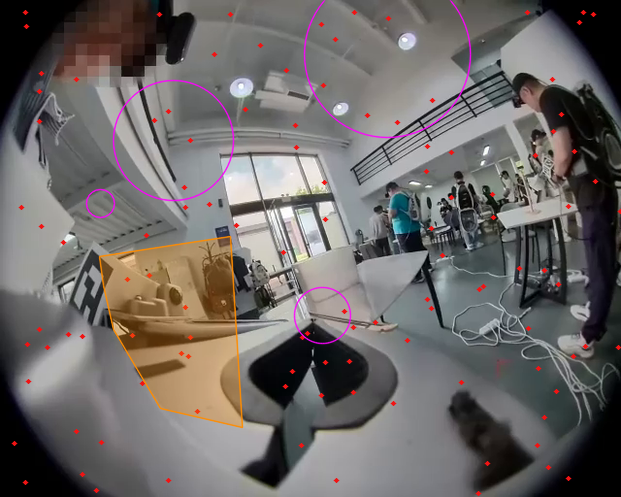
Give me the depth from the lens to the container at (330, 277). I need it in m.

0.79

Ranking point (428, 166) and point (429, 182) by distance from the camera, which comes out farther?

point (429, 182)

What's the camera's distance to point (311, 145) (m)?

4.75

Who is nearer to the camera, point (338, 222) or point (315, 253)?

point (315, 253)

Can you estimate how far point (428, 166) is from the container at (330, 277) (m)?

5.21

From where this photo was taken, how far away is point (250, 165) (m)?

3.77

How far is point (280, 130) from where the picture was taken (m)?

3.63

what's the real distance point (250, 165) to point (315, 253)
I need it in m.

3.25

